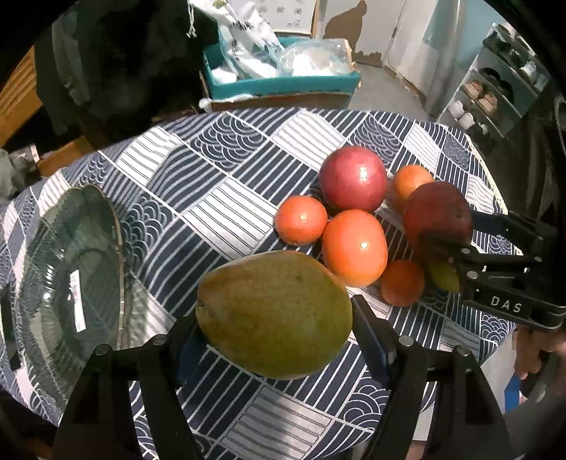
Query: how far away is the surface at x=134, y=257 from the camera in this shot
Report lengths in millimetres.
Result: Its depth is about 175mm.
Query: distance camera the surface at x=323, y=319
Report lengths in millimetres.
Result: Its depth is about 77mm.
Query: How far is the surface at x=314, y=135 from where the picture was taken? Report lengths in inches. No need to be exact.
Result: Approximately 10in.
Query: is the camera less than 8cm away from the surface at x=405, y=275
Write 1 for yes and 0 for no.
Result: 0
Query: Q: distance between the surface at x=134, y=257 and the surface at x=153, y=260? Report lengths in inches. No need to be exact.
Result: Straight line: 1in.
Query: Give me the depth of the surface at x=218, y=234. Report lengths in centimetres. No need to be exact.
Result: It's roughly 20cm from the lens.
